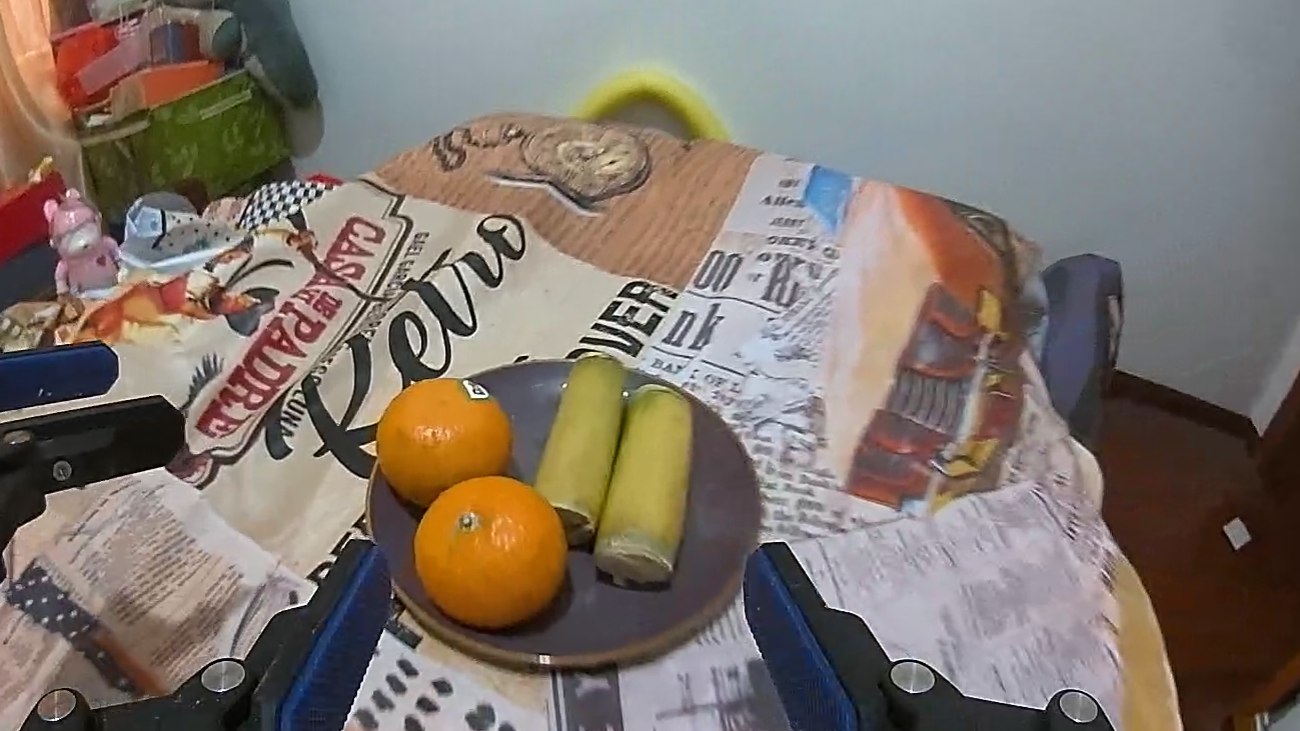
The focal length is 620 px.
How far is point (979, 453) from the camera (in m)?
0.33
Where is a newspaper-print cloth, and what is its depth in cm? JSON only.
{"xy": [845, 318], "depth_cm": 42.8}
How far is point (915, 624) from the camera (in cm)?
25.2
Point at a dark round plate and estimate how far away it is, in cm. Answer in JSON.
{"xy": [594, 624], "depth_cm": 25.7}
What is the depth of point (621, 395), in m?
0.33
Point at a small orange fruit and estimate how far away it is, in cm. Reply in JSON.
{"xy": [489, 543], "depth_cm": 23.5}
